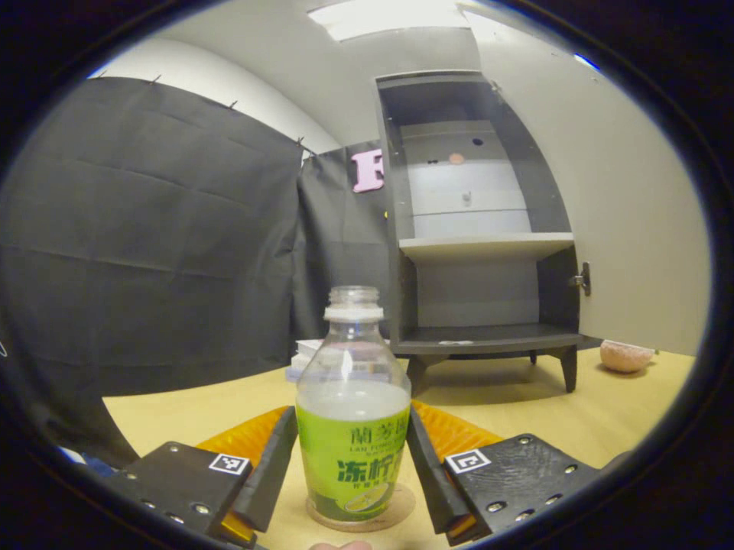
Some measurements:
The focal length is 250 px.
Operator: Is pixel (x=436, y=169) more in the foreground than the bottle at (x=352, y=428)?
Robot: no
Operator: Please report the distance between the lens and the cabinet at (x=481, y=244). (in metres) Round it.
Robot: 0.46 m
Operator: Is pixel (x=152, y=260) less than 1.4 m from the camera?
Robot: yes
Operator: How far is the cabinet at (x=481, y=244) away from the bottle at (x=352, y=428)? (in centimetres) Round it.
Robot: 46 cm
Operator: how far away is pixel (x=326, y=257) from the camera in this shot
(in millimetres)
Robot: 1266 mm
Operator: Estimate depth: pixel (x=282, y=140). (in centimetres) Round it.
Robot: 139 cm
